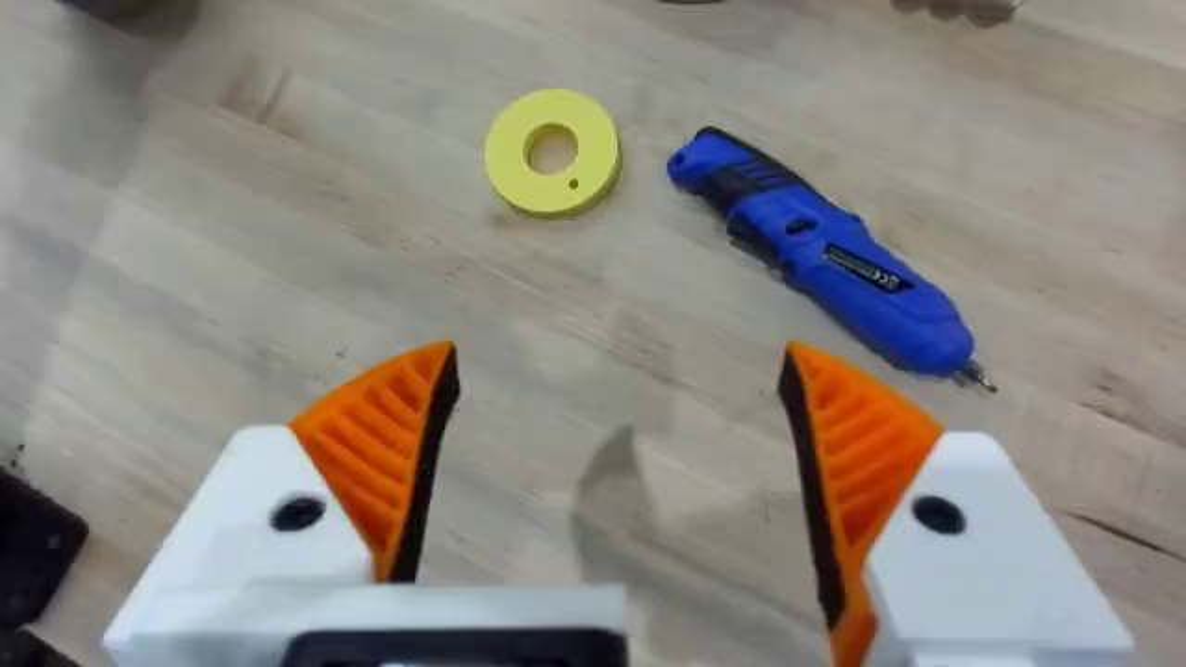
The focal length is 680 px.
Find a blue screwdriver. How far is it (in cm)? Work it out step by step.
Pixel: (788, 225)
Edges: (686, 145), (987, 376)
Size in the image = sqrt((987 - 686)**2 + (376 - 145)**2) = 379 px
Actual size ~ 22.3 cm
Depth = focal length * actual size / size in the image = 680 * 22.3 / 379 = 40.0 cm
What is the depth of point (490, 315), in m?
0.438
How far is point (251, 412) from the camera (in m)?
0.442
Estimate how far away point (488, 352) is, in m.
0.432
